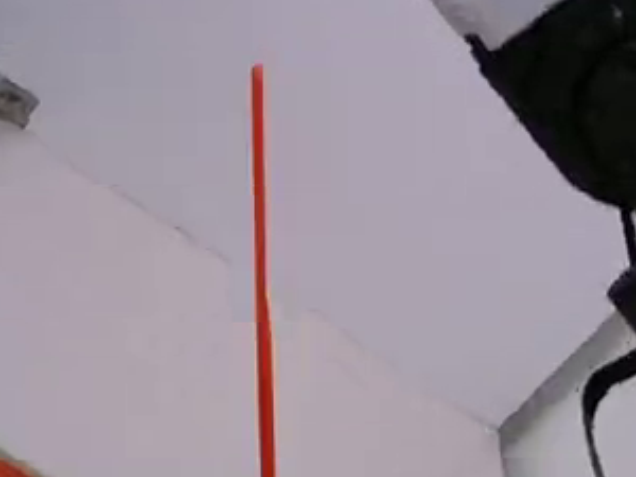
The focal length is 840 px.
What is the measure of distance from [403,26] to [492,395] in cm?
41.4

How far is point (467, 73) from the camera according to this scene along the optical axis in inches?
31.10

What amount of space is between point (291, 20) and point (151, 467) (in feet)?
1.399

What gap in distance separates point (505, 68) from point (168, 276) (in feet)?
1.964

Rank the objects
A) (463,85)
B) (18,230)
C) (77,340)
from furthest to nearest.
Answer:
(463,85), (18,230), (77,340)

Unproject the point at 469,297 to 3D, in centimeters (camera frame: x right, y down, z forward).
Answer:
(15.7, 6.3, 88.2)

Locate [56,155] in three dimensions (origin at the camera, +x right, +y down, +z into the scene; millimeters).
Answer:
(-268, -85, 840)

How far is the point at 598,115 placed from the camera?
21.9 centimetres

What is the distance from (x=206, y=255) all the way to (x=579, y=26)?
679 millimetres

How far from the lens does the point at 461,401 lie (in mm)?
933

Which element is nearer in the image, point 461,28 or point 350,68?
point 461,28

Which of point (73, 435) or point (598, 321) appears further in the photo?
point (598, 321)

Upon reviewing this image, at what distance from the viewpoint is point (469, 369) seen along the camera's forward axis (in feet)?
3.010

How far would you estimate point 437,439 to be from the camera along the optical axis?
0.860 meters

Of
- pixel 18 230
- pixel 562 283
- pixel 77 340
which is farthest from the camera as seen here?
pixel 562 283

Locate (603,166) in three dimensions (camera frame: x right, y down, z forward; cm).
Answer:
(7.5, -1.9, 22.6)

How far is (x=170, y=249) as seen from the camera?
83.4cm

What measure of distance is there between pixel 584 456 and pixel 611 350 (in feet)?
0.410

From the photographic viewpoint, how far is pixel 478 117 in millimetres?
806

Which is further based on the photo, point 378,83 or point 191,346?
point 378,83

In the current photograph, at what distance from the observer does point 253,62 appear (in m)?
0.798

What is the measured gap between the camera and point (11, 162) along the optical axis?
780 mm

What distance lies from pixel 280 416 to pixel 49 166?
339 millimetres
